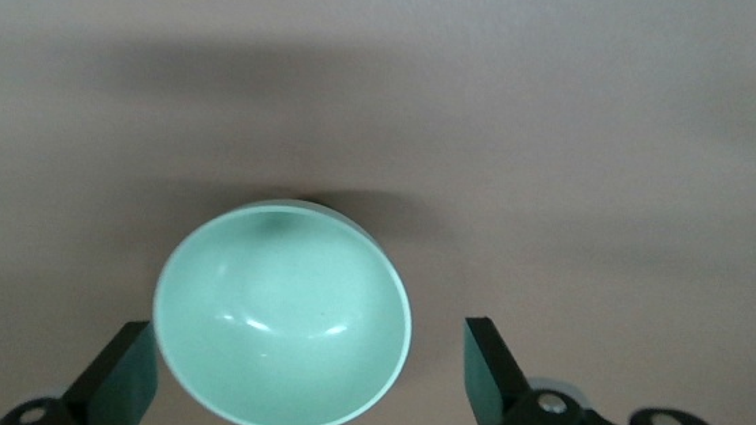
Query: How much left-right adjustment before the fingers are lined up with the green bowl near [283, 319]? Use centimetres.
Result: The off-center distance of the green bowl near [283, 319] from the gripper centerline is 2.6 centimetres to the left.
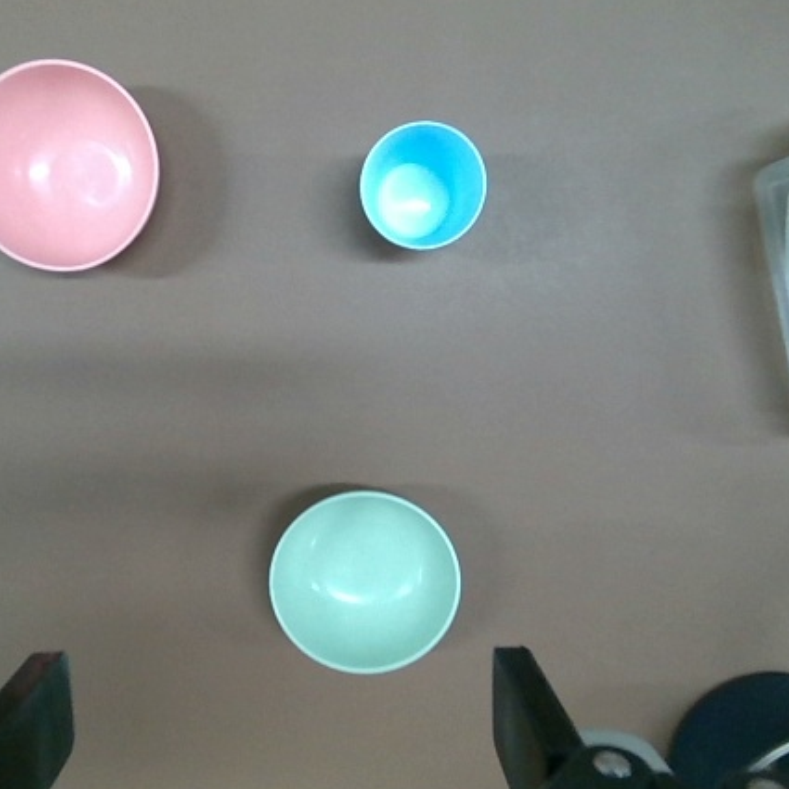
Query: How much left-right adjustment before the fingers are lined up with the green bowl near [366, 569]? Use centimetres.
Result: The off-center distance of the green bowl near [366, 569] from the gripper centerline is 4.2 centimetres to the right.
